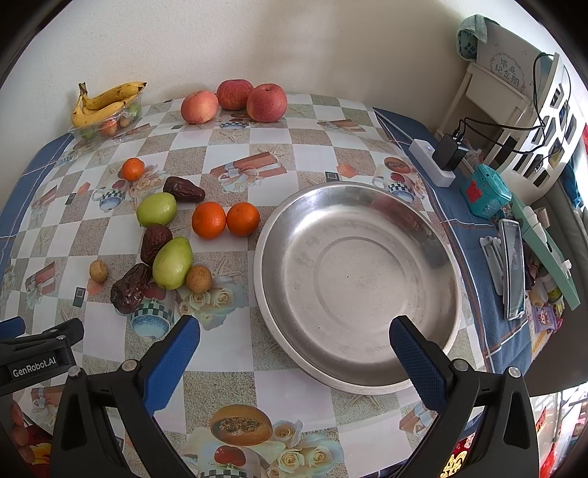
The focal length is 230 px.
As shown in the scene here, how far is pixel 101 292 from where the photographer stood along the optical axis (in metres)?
0.185

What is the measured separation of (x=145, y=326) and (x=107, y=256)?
0.109 metres

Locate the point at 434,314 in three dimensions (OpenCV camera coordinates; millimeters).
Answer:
(165, 72, 217)

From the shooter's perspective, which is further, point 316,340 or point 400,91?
point 400,91

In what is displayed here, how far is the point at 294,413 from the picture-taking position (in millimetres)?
161

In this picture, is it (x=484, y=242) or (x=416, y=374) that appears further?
(x=484, y=242)

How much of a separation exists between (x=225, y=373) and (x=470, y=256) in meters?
0.375

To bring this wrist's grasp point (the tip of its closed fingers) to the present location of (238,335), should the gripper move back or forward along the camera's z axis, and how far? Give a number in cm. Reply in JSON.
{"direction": "forward", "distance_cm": 6.4}

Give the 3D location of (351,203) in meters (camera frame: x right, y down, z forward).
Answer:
(0.073, -0.062, 0.272)

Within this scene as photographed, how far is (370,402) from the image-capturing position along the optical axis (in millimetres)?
170

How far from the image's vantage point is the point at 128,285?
16.9cm

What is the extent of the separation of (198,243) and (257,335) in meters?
0.119

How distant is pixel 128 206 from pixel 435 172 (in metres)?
0.518

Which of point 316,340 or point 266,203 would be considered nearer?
point 316,340

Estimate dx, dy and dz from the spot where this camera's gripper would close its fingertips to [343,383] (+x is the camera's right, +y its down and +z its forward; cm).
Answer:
(3.9, 6.6, 2.3)

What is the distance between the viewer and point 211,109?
13.10 inches

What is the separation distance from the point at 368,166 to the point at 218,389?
0.358 metres

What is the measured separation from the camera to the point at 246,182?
0.284 metres

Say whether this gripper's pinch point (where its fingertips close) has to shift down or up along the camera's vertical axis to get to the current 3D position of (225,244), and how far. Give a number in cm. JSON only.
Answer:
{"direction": "up", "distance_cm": 4.5}

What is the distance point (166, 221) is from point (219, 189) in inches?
3.27

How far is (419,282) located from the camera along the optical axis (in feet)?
0.799

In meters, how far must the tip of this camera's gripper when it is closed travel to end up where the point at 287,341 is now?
0.050

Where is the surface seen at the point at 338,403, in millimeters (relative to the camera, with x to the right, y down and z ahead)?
(42, 137, 168)

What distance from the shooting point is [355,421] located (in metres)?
0.159

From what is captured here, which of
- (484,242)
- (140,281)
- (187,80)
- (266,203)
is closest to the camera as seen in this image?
(140,281)

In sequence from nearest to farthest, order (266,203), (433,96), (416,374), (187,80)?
(416,374), (266,203), (187,80), (433,96)

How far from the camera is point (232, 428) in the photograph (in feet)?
0.477
